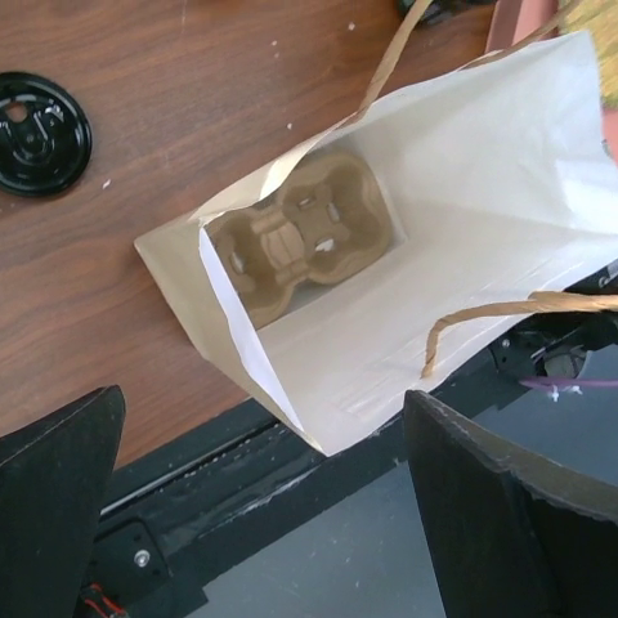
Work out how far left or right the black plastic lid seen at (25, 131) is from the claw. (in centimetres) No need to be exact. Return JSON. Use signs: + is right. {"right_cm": -19}
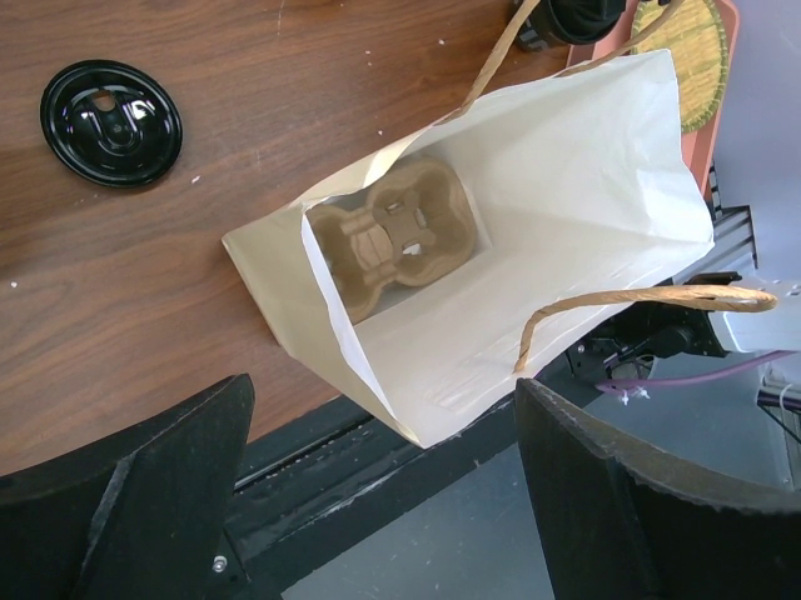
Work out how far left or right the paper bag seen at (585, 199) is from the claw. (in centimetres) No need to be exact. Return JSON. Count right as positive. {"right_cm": 13}
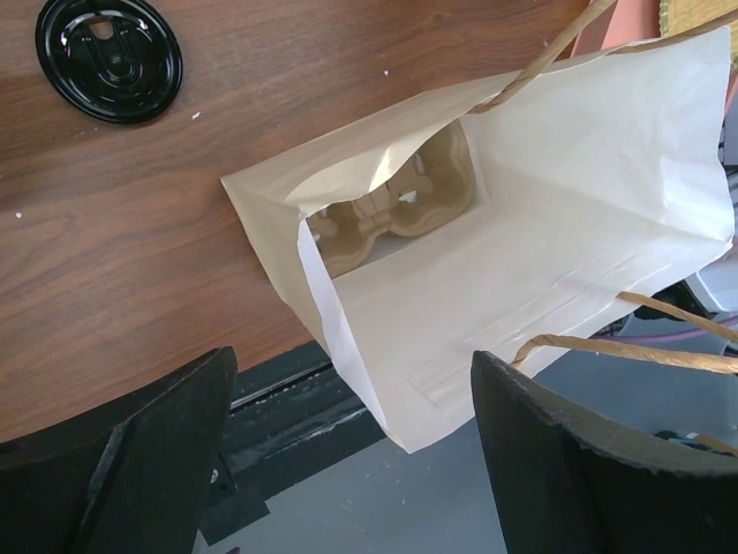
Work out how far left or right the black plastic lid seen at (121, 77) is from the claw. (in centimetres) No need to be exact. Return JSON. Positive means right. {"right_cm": -18}
